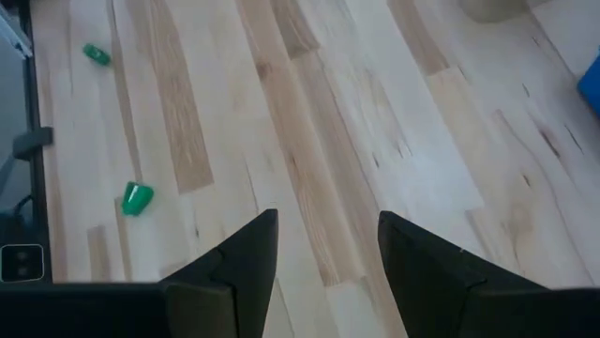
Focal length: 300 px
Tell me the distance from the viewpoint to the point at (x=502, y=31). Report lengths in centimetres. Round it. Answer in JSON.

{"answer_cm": 33}

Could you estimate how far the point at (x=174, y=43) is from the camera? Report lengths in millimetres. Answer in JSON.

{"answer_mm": 415}

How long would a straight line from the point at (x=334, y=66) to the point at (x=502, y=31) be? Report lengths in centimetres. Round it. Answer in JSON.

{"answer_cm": 18}

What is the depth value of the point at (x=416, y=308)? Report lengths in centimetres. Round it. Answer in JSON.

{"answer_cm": 8}

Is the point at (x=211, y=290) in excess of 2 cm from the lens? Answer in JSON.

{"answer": true}

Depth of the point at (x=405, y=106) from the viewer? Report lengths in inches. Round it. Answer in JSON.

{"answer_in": 13}

